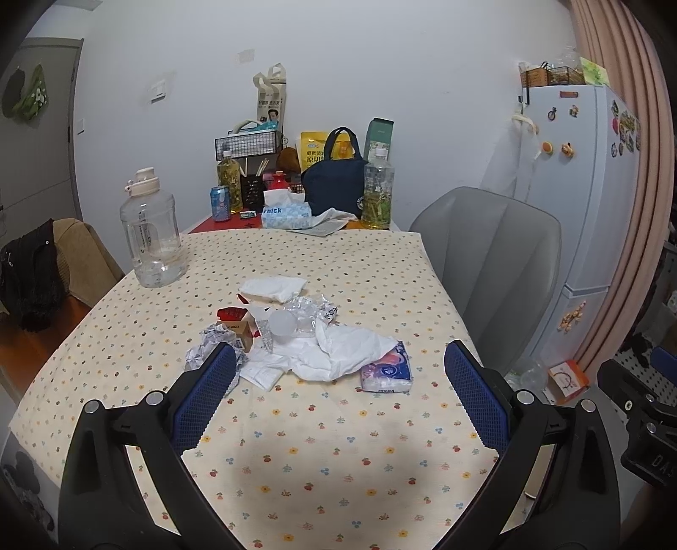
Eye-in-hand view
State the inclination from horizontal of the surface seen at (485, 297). 78 degrees
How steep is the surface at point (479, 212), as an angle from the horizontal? 58 degrees
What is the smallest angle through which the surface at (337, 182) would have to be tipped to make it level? 84 degrees
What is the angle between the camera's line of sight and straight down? 61 degrees
